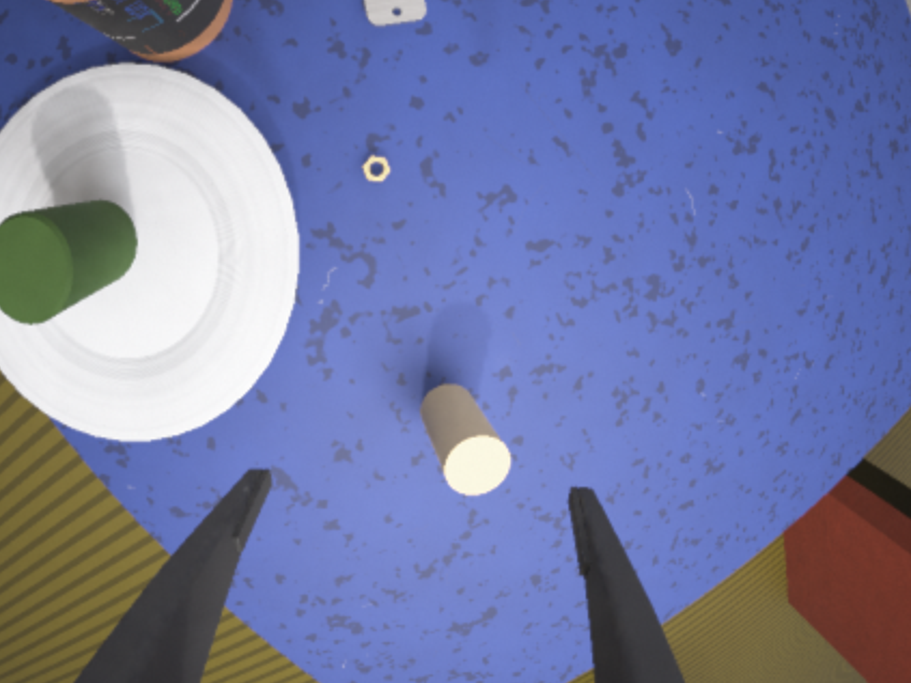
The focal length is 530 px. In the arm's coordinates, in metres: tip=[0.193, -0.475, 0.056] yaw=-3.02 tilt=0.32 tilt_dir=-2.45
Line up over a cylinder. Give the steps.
Cylinder: at (464, 440)
Going straight down, the gripper lands at: (368, 330)
Offset right in the image: about 0.030 m
Offset up in the image: about -0.028 m
Image right, in the arm's axes = (cos(yaw), sin(yaw)) = (cos(-3.02), sin(-3.02)) = (-0.993, -0.121)
Image up, in the arm's axes = (-sin(yaw), cos(yaw)) = (0.121, -0.993)
Move = offset right * image right + offset up * image up = 0.030 * (-0.993, -0.121) + (-0.028) * (0.121, -0.993) = (-0.033, 0.024) m
Goal = tip + move = (0.193, -0.475) + (-0.033, 0.024) = (0.160, -0.451) m
Distance to move = sqrt((-0.033)^2 + 0.024^2) = 0.041 m
Lined up already (within 0.02 m)? 0.041 >= 0.02, so no
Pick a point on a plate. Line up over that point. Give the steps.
Plate: at (181, 272)
Going straight down, the gripper lands at: (368, 330)
Offset right in the image: about -0.079 m
Offset up in the image: about 0.029 m
Image right, in the arm's axes = (cos(yaw), sin(yaw)) = (cos(-3.02), sin(-3.02)) = (-0.993, -0.121)
Image up, in the arm's axes = (-sin(yaw), cos(yaw)) = (0.121, -0.993)
Move = offset right * image right + offset up * image up = -0.079 * (-0.993, -0.121) + 0.029 * (0.121, -0.993) = (0.082, -0.019) m
Goal = tip + move = (0.193, -0.475) + (0.082, -0.019) = (0.275, -0.494) m
Distance to move = sqrt(0.082^2 + (-0.019)^2) = 0.084 m
Lined up already (within 0.02 m)? 0.084 >= 0.02, so no
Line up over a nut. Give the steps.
Nut: at (382, 175)
Going straight down, the gripper lands at: (368, 330)
Offset right in the image: about 0.004 m
Offset up in the image: about 0.066 m
Image right, in the arm's axes = (cos(yaw), sin(yaw)) = (cos(-3.02), sin(-3.02)) = (-0.993, -0.121)
Image up, in the arm's axes = (-sin(yaw), cos(yaw)) = (0.121, -0.993)
Move = offset right * image right + offset up * image up = 0.004 * (-0.993, -0.121) + 0.066 * (0.121, -0.993) = (0.004, -0.066) m
Goal = tip + move = (0.193, -0.475) + (0.004, -0.066) = (0.197, -0.541) m
Distance to move = sqrt(0.004^2 + (-0.066)^2) = 0.066 m
Lined up already (within 0.02 m)? 0.066 >= 0.02, so no
